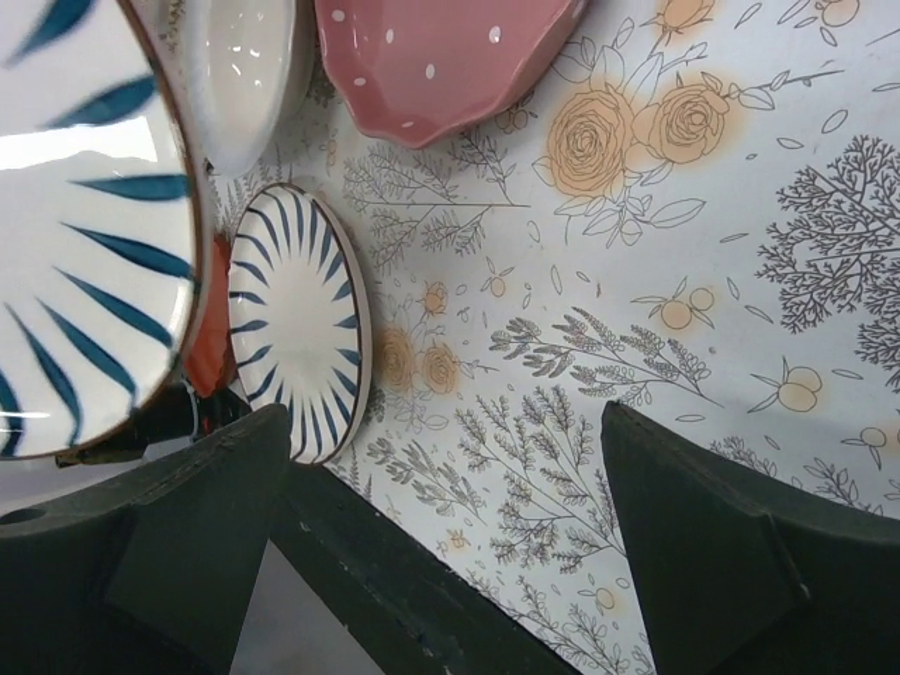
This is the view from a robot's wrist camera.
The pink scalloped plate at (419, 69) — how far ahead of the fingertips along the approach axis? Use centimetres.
Close to 20.1 centimetres.
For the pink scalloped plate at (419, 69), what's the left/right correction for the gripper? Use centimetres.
It's 1.5 centimetres to the left.
